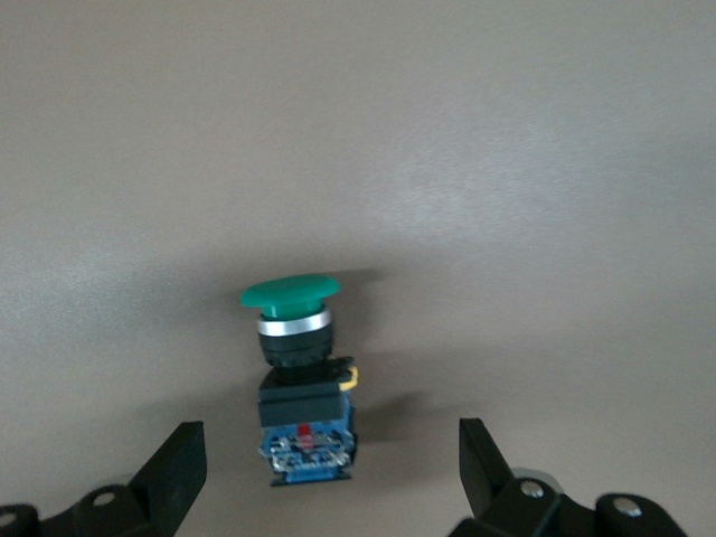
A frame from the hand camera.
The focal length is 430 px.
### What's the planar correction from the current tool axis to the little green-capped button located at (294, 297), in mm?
left 14 millimetres, up 49 millimetres

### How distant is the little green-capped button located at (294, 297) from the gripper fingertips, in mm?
52 millimetres

